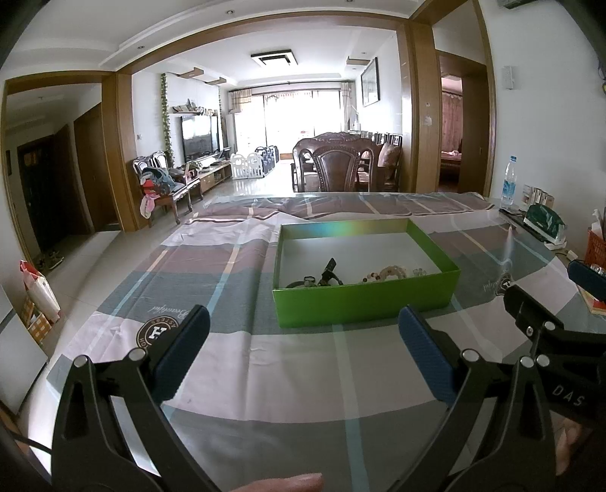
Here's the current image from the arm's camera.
How much distance separates the camera from the spot at (180,346) (centimeters)?
Answer:
7.7 cm or so.
How much distance separates the camera from the spot at (371,332) (centimeters)?
Answer:
30.2 cm or so.
How much distance separates the camera from the spot at (462,293) (centimeters)?
Answer:
34.7 cm or so.
How much distance separates the camera from the spot at (383,84) (centimeters)?
Answer:
296.0 cm or so.
How much distance separates the camera from the spot at (273,148) (centimeters)?
Answer:
539.1 cm or so.
How much distance separates the camera from the spot at (422,188) (centimeters)?
Answer:
227.2 cm or so.
What is the Euclidean distance between the spot at (422,188) and the spot at (462,293) (centimeters)?
Answer:
It comes to 227.1 cm.
Please tell me the depth of the spot at (291,420) as seen from the camera. Use centimeters.
Answer:
Estimated at 19.4 cm.
